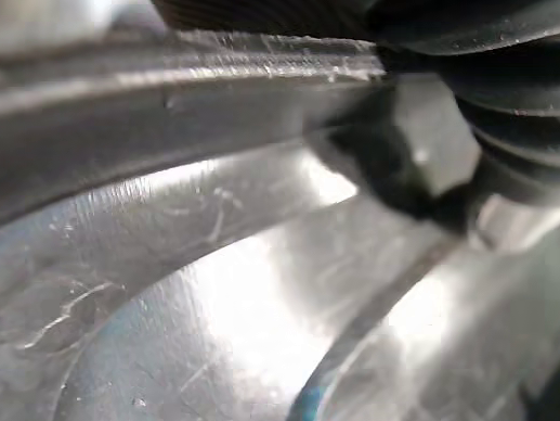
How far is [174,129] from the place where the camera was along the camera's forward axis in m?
0.067

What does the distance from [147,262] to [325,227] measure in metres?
0.043

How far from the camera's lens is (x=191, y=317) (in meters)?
0.075

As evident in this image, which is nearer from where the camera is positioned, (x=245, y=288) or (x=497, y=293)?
(x=245, y=288)

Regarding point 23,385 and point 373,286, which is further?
point 373,286

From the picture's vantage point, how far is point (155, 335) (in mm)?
73

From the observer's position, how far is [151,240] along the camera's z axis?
7.3 cm

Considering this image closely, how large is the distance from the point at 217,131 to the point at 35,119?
1.17 inches

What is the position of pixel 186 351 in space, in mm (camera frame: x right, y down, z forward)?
(-21, 31, 75)

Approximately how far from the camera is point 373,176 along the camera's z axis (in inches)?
3.60

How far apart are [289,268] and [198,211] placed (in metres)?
0.027

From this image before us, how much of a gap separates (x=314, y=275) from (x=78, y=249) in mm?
53

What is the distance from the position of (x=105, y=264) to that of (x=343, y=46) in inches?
2.57

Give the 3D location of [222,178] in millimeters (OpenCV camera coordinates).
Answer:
(-13, -7, 76)

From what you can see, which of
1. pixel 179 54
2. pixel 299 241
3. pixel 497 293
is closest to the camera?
pixel 179 54

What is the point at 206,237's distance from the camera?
75 mm

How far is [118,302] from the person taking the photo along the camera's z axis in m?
0.071

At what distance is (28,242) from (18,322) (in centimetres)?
1.5

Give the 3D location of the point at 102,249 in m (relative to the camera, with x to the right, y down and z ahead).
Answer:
(-0.036, 0.008, 0.070)

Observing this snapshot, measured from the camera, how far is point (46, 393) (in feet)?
0.217

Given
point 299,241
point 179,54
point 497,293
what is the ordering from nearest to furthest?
1. point 179,54
2. point 299,241
3. point 497,293

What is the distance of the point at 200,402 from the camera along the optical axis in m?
0.075

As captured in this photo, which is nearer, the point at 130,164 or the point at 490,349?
the point at 130,164
